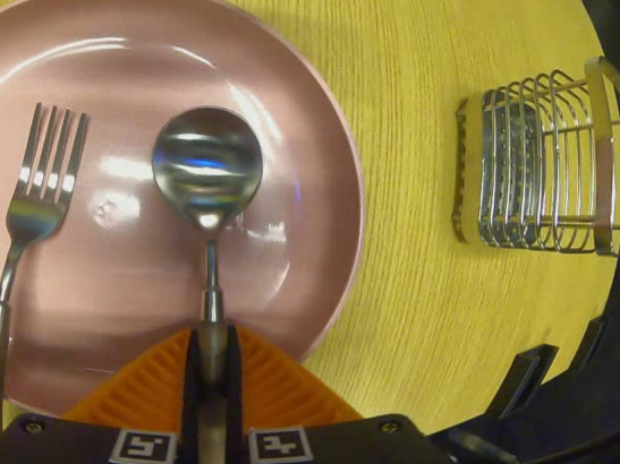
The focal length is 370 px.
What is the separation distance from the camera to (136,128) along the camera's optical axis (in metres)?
0.131

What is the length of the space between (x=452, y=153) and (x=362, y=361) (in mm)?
149

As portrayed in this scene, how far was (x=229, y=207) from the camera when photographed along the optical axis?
0.135m

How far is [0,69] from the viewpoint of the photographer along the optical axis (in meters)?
0.096

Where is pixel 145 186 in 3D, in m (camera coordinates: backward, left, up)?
(-0.137, 0.066, 0.021)

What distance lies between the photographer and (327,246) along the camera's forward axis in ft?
0.513

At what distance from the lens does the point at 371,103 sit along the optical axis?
0.184 meters

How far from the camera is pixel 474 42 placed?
0.215 metres

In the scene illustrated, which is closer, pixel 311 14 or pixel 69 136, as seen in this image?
pixel 69 136

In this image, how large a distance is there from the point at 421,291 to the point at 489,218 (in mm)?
61

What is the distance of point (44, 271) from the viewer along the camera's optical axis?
0.124m

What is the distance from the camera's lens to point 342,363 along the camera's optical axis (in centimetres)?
19.5

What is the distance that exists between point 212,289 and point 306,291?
0.042m

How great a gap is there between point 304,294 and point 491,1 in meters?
0.312

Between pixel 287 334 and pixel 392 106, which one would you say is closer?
pixel 287 334

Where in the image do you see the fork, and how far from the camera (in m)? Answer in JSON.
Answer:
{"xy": [35, 208], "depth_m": 0.114}

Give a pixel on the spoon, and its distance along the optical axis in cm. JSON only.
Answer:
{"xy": [207, 164], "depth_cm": 12.9}

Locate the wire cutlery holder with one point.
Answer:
[550,164]

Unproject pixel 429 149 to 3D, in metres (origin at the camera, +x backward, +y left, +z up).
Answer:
(-0.201, -0.071, 0.051)

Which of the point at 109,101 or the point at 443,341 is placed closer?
the point at 109,101

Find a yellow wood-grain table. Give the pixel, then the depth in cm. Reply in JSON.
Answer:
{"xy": [415, 39], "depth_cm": 19.2}
